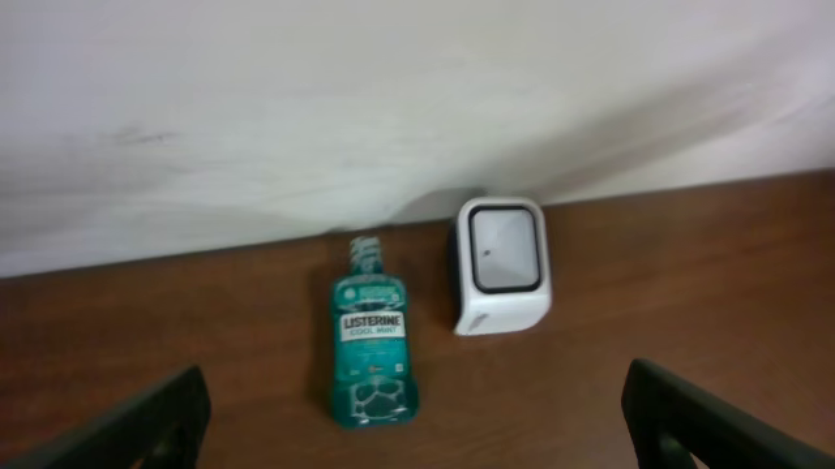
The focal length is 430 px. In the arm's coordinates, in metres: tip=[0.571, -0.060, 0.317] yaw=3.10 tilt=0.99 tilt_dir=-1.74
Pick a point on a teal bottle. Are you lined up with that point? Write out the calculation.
Teal bottle: pixel (371, 349)
Spot straight below the gripper: (345, 451)
Error right in the image ≈ 0.014 m
Error up in the image ≈ 0.081 m
Image right, in the arm's axes = (cos(yaw), sin(yaw)) = (cos(3.10), sin(3.10)) = (-0.999, 0.042)
Image up, in the arm's axes = (-sin(yaw), cos(yaw)) = (-0.042, -0.999)
Move = error right × image right + error up × image up = 0.014 × (-0.999, 0.042) + 0.081 × (-0.042, -0.999) = (-0.017, -0.080) m
Goal = tip + move = (0.571, -0.060) + (-0.017, -0.080) = (0.554, -0.140) m
Length of the move = √((-0.017)² + (-0.080)²) = 0.082 m
Lined up (within 0.02 m)? 0.082 ≥ 0.02, so no
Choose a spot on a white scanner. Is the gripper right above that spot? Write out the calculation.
White scanner: pixel (502, 265)
Spot straight below the gripper: (345, 451)
Error right in the image ≈ 0.132 m
Error up in the image ≈ 0.161 m
Image right, in the arm's axes = (cos(yaw), sin(yaw)) = (cos(3.10), sin(3.10)) = (-0.999, 0.042)
Image up, in the arm's axes = (-sin(yaw), cos(yaw)) = (-0.042, -0.999)
Move = error right × image right + error up × image up = 0.132 × (-0.999, 0.042) + 0.161 × (-0.042, -0.999) = (-0.139, -0.155) m
Goal = tip + move = (0.571, -0.060) + (-0.139, -0.155) = (0.432, -0.215) m
Length of the move = √((-0.139)² + (-0.155)²) = 0.208 m
Lined up (within 0.02 m)? 0.208 ≥ 0.02, so no
